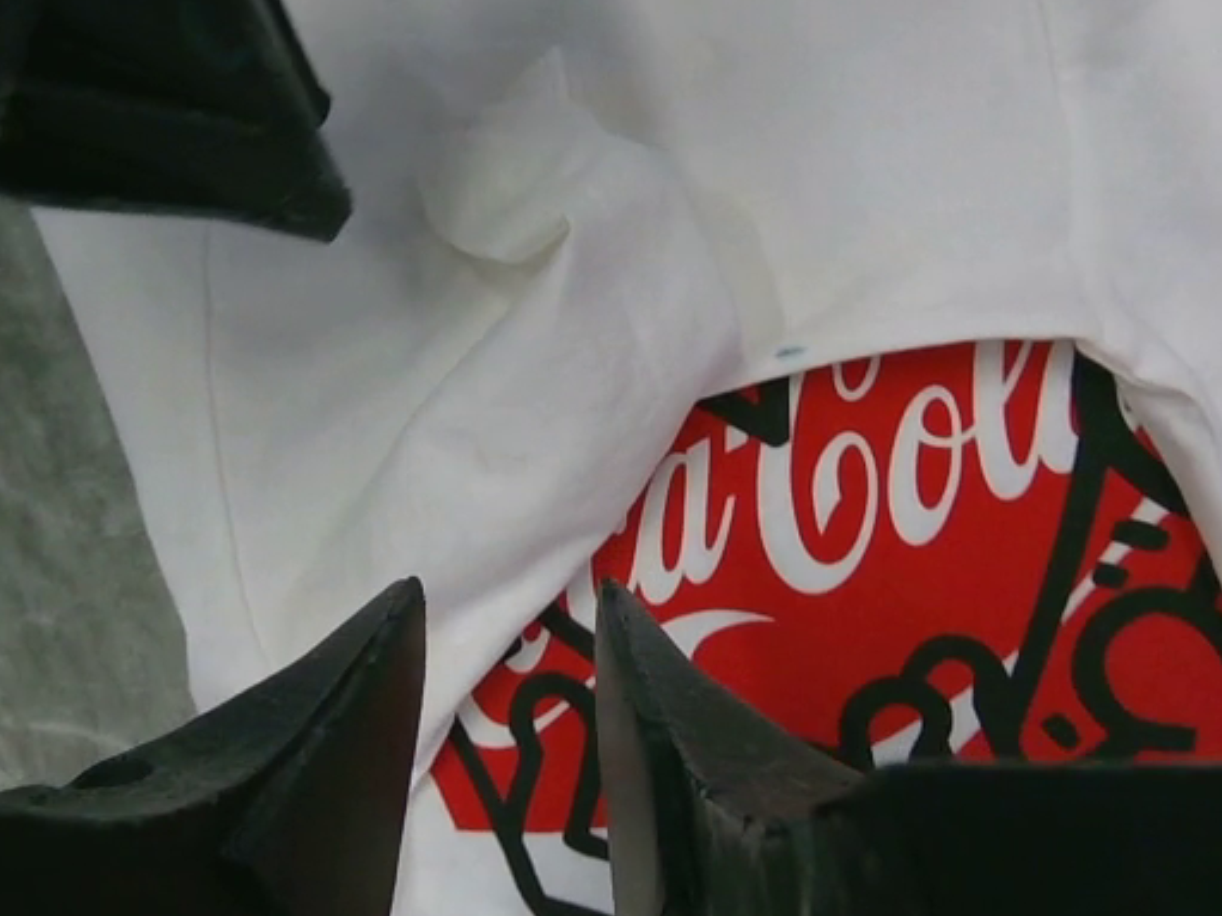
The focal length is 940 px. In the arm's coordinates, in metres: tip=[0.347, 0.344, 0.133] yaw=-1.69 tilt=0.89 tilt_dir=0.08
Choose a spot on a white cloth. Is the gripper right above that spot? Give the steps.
White cloth: at (1055, 72)
Where the gripper would land: (624, 553)
Error right in the image ≈ 0.107 m
Error up in the image ≈ 0.120 m
Image right, in the arm's axes = (cos(yaw), sin(yaw)) = (cos(-1.69), sin(-1.69)) = (-0.119, -0.993)
Image up, in the arm's axes = (-sin(yaw), cos(yaw)) = (0.993, -0.119)
Move = error right × image right + error up × image up = 0.107 × (-0.119, -0.993) + 0.120 × (0.993, -0.119) = (0.106, -0.121) m
Target = tip + move = (0.347, 0.344) + (0.106, -0.121) = (0.453, 0.223) m
Distance to move = √(0.106² + (-0.121)²) = 0.161 m
Lined up (within 0.02 m)? 0.161 ≥ 0.02, so no
